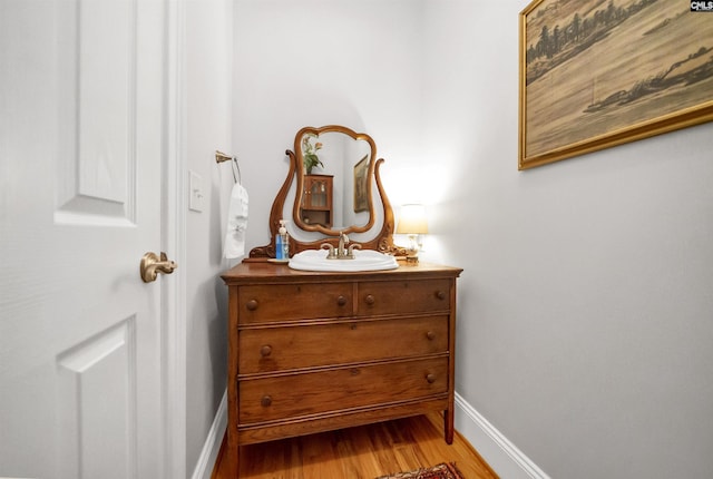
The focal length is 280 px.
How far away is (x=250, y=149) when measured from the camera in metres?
1.72

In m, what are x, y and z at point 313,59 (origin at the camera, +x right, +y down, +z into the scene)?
(-0.28, -1.17, 1.80)

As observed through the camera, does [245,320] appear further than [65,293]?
Yes

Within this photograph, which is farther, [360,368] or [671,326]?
[360,368]

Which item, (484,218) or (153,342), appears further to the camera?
(484,218)

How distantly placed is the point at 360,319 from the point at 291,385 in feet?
1.32

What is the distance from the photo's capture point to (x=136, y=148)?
24.0 inches

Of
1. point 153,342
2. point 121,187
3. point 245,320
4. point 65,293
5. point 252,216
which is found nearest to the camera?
point 65,293

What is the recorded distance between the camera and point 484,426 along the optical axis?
132 cm

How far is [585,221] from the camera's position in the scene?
0.91m

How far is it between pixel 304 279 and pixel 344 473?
87cm

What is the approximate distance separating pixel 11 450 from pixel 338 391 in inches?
41.6

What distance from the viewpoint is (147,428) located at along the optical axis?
0.67m

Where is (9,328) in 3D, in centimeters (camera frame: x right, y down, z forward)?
(-40, 10, 32)

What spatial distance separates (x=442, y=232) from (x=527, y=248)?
0.60 meters

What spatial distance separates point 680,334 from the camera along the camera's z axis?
695 mm

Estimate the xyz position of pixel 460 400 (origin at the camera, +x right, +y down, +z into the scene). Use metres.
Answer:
(0.56, 0.87, 1.50)

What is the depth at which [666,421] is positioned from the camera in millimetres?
718

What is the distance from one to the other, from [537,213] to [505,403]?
84 cm

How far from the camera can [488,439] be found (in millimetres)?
1280

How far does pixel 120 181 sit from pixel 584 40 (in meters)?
1.36

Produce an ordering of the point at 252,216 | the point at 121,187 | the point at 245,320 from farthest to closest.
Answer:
the point at 252,216 > the point at 245,320 > the point at 121,187

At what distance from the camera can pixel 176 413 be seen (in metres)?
0.81
